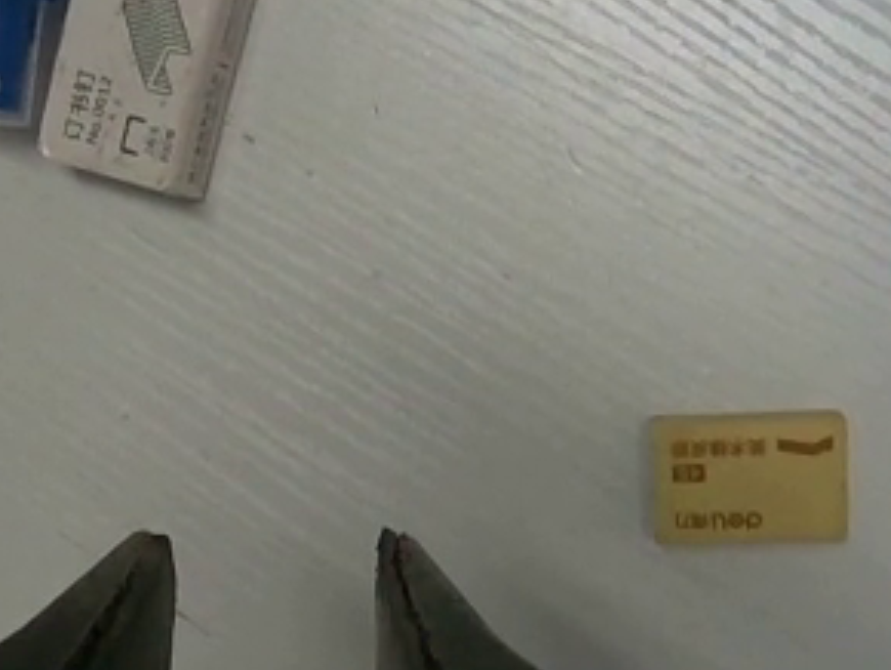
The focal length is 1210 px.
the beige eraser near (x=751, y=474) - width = 2.3 cm.
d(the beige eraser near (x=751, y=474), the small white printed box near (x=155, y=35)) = 13.3 cm.
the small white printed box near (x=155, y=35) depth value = 21.9 cm.
